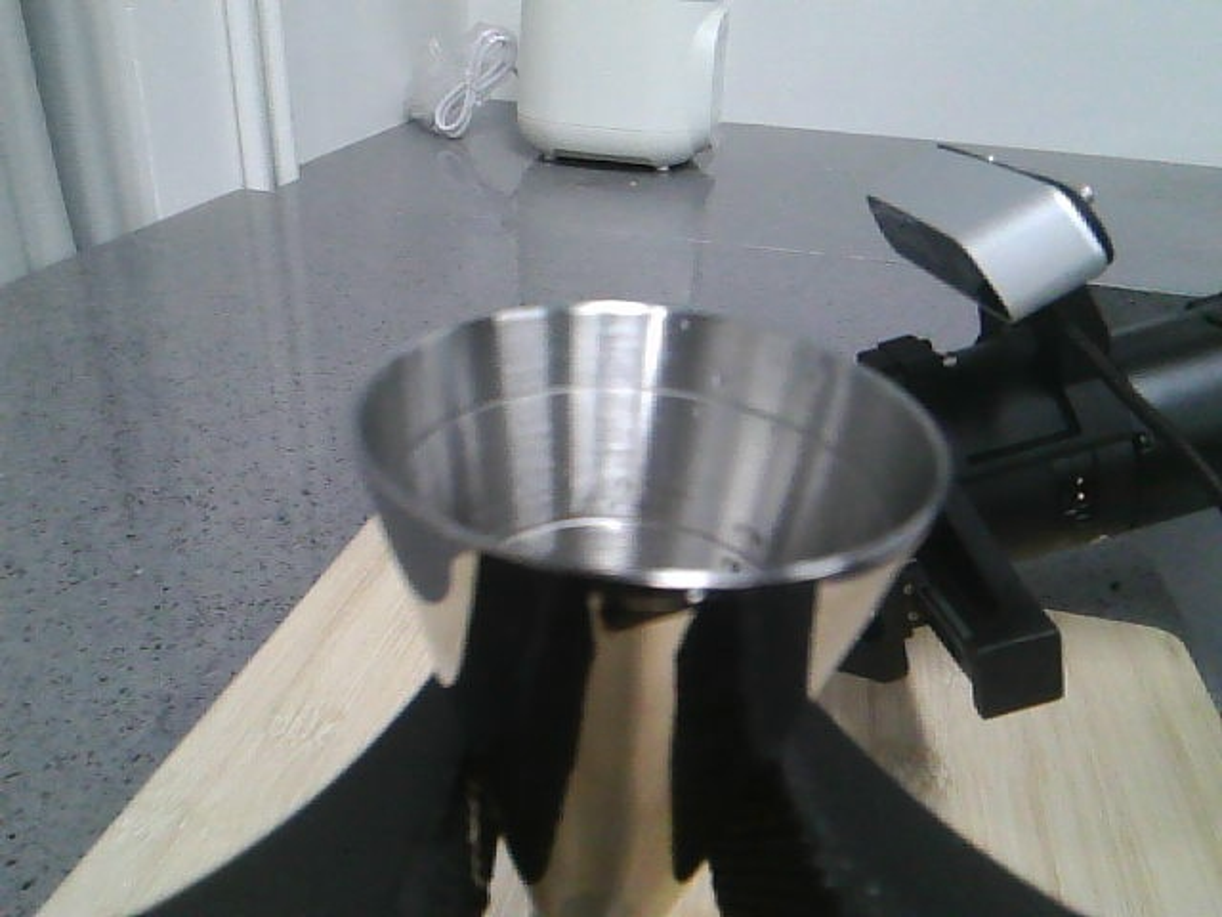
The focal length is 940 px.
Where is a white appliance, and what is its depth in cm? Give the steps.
Position in the image: (625, 79)
Edges: (518, 85), (720, 85)
Size in the image = 720 − 518 = 202 px
Physical size ≈ 20.6 cm
Distance = focal length × physical size ÷ size in the image = 940 × 20.6 ÷ 202 = 95.9 cm
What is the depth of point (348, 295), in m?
0.595
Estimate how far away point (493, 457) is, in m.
0.106
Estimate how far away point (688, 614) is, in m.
0.063
